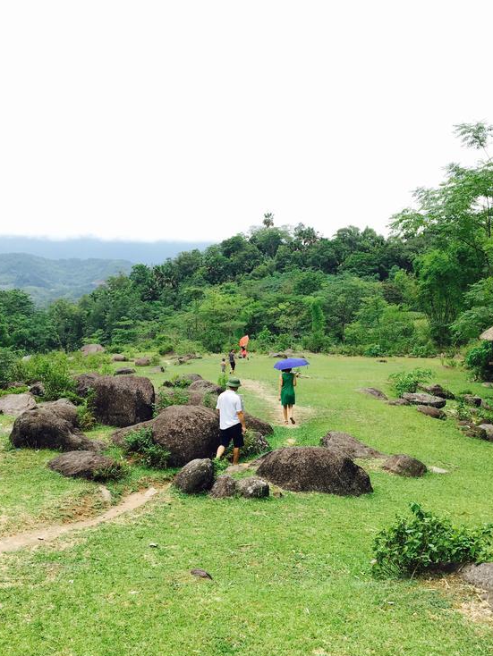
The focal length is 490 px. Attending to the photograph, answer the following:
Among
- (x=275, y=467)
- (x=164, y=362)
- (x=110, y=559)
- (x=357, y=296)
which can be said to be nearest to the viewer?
(x=110, y=559)

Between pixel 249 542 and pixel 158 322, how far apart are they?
44.7 meters

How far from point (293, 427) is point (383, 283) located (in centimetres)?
3717

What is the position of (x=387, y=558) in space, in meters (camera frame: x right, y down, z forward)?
(1.69, 2.74, 5.93)

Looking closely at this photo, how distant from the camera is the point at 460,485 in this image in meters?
9.84

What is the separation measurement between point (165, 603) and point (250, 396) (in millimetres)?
13625

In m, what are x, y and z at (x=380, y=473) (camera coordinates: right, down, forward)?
(2.78, 3.01, 10.27)

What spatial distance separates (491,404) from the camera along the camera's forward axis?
1823 centimetres

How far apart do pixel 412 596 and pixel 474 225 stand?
20893 mm

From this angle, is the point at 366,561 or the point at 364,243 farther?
the point at 364,243

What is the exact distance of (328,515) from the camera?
779 cm

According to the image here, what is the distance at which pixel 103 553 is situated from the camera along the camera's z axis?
6.19 m

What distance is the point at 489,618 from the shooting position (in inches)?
189

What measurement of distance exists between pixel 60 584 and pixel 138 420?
8.21m

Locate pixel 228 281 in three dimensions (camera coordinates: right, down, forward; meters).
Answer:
(-2.36, -6.15, 65.54)

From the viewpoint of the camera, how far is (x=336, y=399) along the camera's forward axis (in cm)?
1750

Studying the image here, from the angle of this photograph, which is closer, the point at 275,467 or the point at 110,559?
the point at 110,559

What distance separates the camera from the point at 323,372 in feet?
88.0

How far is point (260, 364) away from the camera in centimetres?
2979

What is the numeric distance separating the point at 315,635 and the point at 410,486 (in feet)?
18.4

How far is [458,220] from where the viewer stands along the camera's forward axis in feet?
74.7

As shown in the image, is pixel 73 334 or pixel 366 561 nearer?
pixel 366 561

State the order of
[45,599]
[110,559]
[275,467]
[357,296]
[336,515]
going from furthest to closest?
[357,296]
[275,467]
[336,515]
[110,559]
[45,599]
